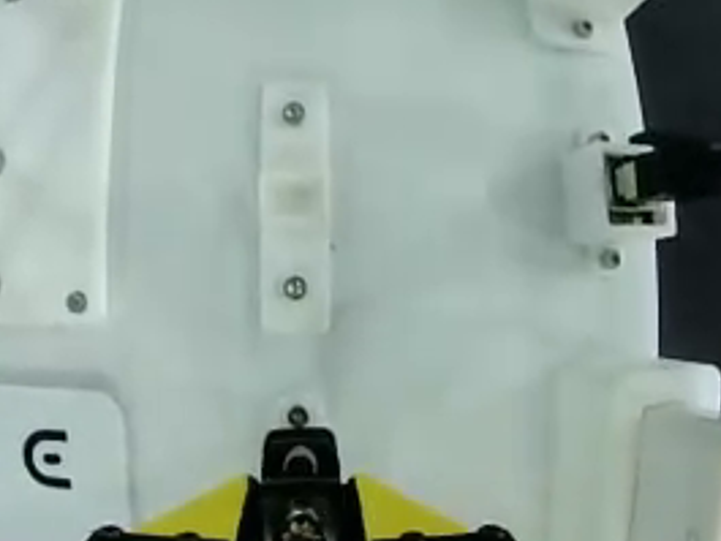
So how far is the flat white plastic practice board at (414, 324) from the spot at (36, 428)?
3.7 inches
i need the depth for the spot at (25, 474)
4.7 inches
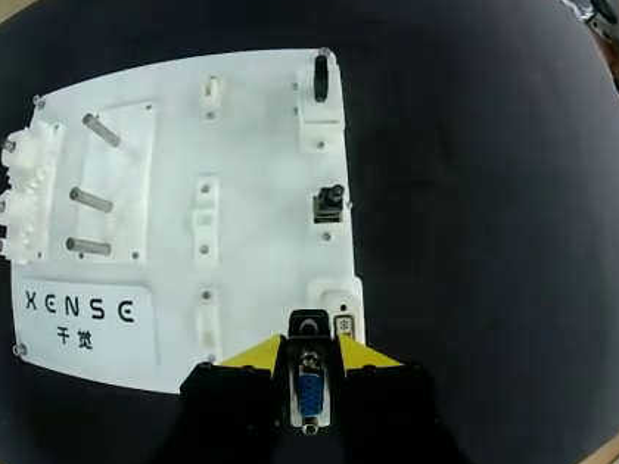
So how far is the spot at (255, 257) from the spot at (525, 81)?
12.2 inches
i need the depth for the plug at (308, 398)
3.7 inches
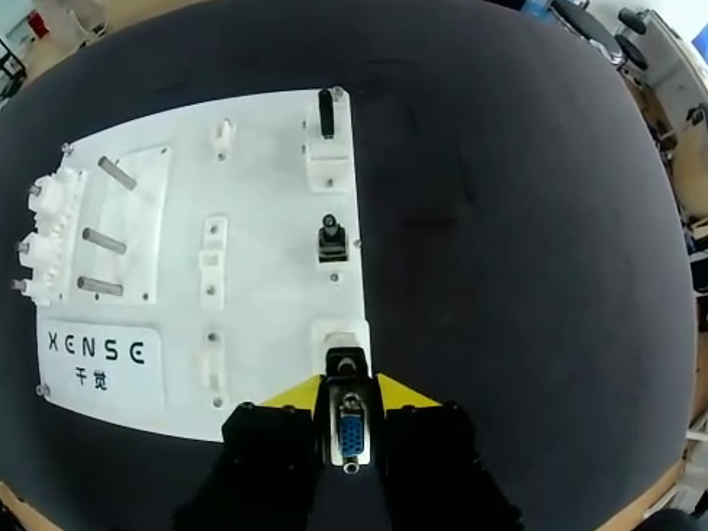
So how far is the multi-pin plug at (347, 433) from the spot at (234, 21)?
15.1 inches
i need the depth for the multi-pin plug at (347, 433)
3.7 inches
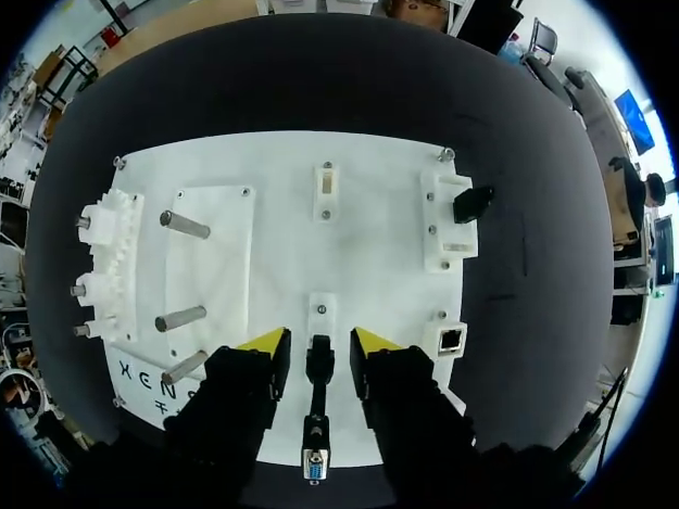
So how far is the black USB connector at (318, 358) from the board at (374, 244)?
2.9 inches
i need the depth for the Ethernet socket at (451, 340)
4.7 inches
